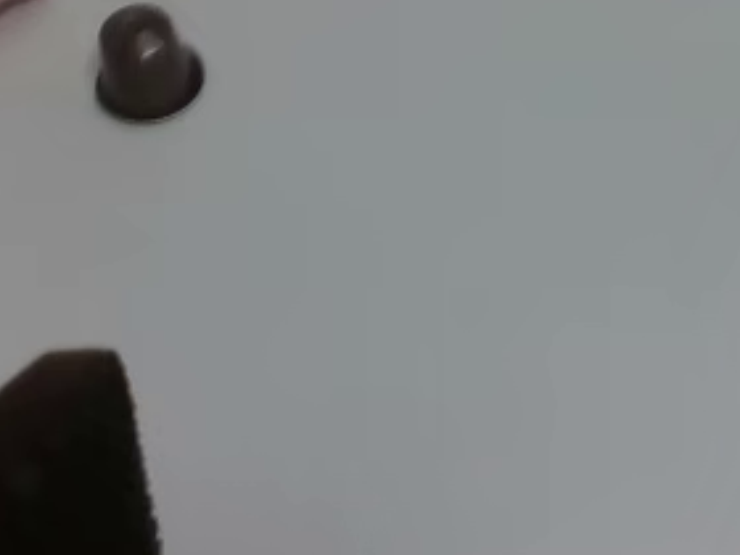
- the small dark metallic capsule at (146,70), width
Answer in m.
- about 0.023 m
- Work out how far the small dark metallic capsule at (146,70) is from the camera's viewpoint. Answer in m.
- about 0.372 m
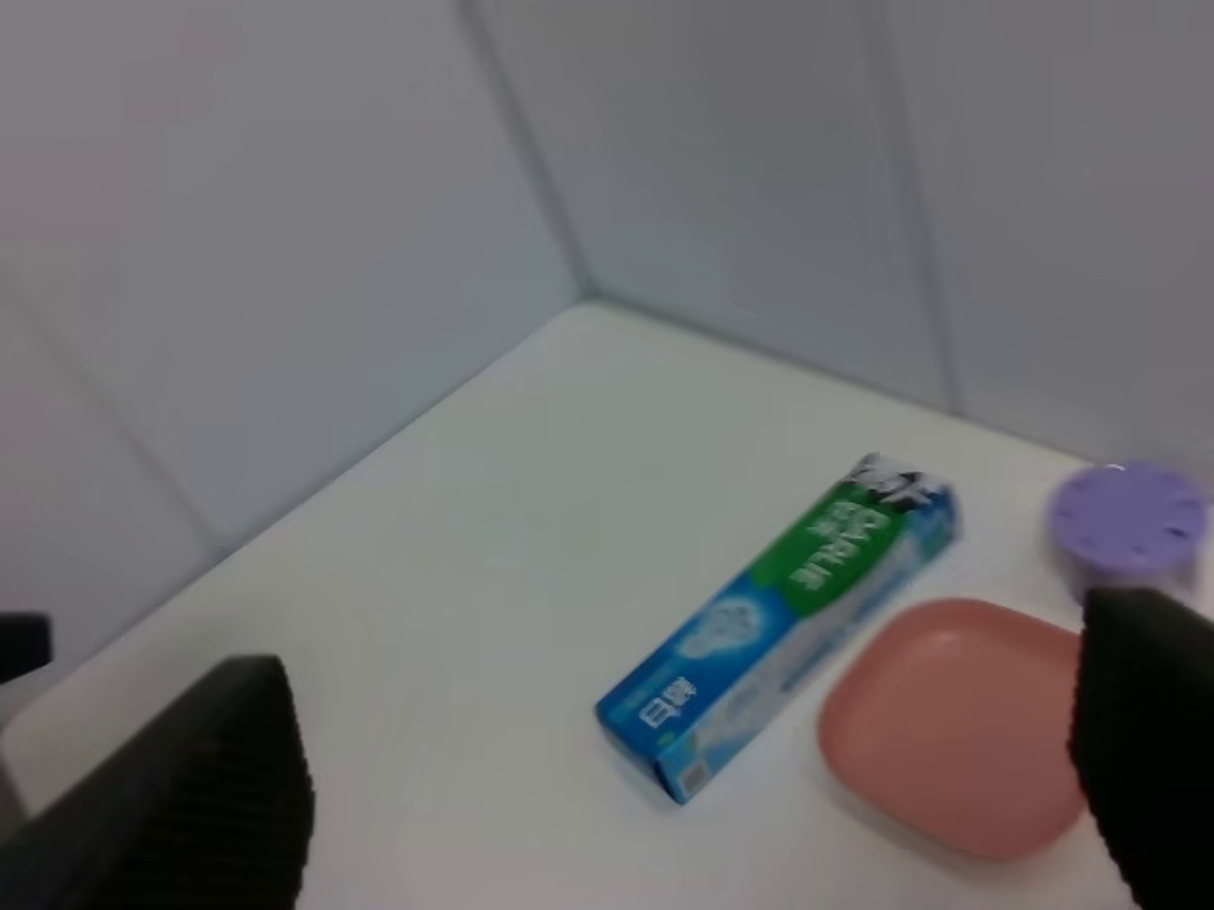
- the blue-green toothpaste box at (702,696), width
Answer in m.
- about 0.065 m
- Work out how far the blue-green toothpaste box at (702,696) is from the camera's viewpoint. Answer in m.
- about 0.591 m
